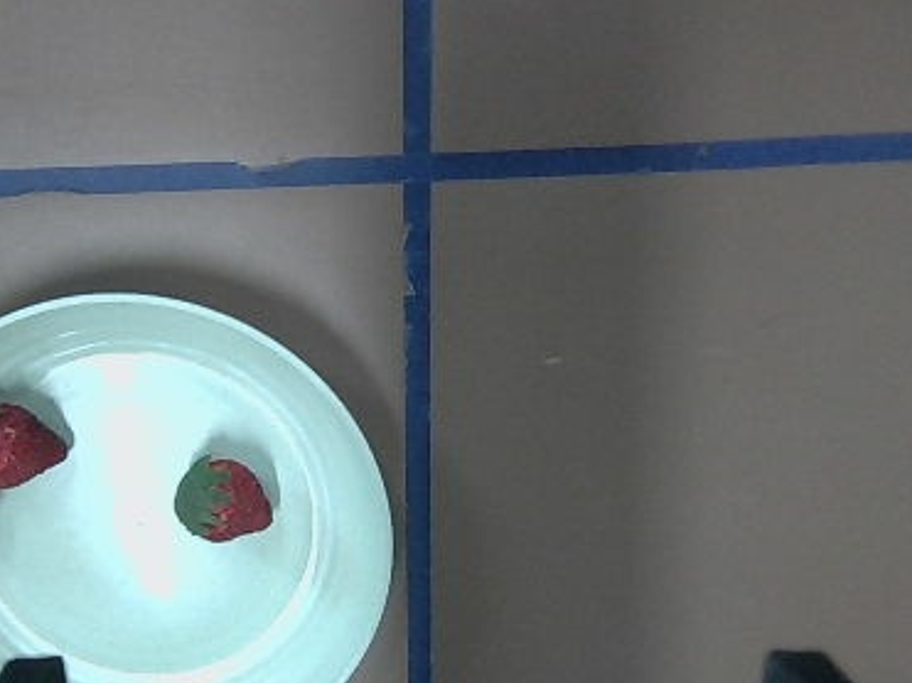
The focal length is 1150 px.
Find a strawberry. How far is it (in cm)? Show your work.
Pixel: (220, 499)
Edge pixels: (175, 512), (259, 484)
Size in the image = √((259 - 175)² + (512 - 484)²) = 89 px
Actual size ≈ 3.2 cm
Distance = focal length × actual size / size in the image = 1150 × 3.2 / 89 = 41.3 cm
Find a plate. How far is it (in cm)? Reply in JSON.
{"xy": [202, 647], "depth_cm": 46.5}
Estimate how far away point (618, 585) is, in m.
0.460
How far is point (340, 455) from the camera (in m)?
0.427
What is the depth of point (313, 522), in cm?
44.3
